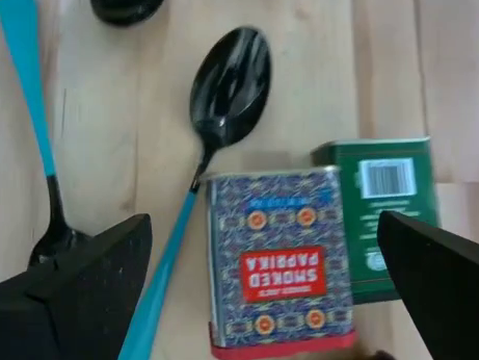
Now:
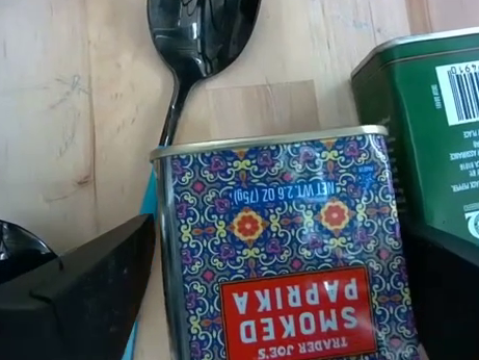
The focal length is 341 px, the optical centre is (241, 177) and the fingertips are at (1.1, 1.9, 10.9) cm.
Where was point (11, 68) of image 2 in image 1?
[83, 124]
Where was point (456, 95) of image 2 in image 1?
[370, 180]
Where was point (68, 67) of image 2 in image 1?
[122, 126]
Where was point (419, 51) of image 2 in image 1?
[352, 150]
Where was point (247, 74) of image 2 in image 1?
[249, 145]
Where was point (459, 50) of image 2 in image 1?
[376, 152]
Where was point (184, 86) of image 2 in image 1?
[210, 150]
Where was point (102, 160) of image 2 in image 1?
[140, 192]
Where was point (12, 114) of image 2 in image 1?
[82, 156]
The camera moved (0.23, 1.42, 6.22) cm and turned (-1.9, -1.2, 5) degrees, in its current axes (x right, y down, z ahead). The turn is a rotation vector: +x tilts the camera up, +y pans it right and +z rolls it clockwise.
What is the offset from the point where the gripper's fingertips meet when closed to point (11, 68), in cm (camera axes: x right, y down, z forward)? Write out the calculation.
In image 1: (83, 124)
Lens distortion: small
With the camera's turn undone = (83, 124) rotated by (1.9, 1.2, -5) degrees = (86, 127)
Shift in x = 86 - 11 = 75 px
Pixels from centre = 86 - 241 = -155 px
Depth = (focal length · move right - pixels from centre · move ahead) / shift = (341 · 0.23 - (-155) · 6.22) / 75 = (78.43 - (-964.1)) / 75 = 1042.53 / 75 = 13.9 cm
Right of the camera = (x - centre x) · depth / focal length = (11 - 241) · 13.9 / 341 = -9.4 cm
Down from the camera = (y - centre y) · depth / focal length = (68 - 177) · 13.9 / 341 = -4.4 cm
Offset = (right, down, depth) - fingertips = (-9.4, -4.4, 13.9) - (1.1, 1.9, 10.9) = (-10.5, -6.3, 3.0) cm
If I closed now, would that point be between the fingertips? no
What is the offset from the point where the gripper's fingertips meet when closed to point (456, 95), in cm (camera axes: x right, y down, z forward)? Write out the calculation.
In image 1: (370, 180)
Lens distortion: small
With the camera's turn undone = (370, 180) rotated by (1.9, 1.2, -5) degrees = (378, 157)
Shift in x = 378 - 456 = -78 px
Pixels from centre = 378 - 241 = 137 px
Depth = (focal length · move right - pixels from centre · move ahead) / shift = (341 · 0.23 - 137 · 6.22) / (-78) = (78.43 - 852.14) / (-78) = -773.71 / (-78) = 9.9 cm
Right of the camera = (x - centre x) · depth / focal length = (456 - 241) · 9.9 / 341 = 6.2 cm
Down from the camera = (y - centre y) · depth / focal length = (95 - 177) · 9.9 / 341 = -2.4 cm
Offset = (right, down, depth) - fingertips = (6.2, -2.4, 9.9) - (1.1, 1.9, 10.9) = (5.1, -4.3, -1.0) cm
If I closed now, would that point be between the fingertips? no
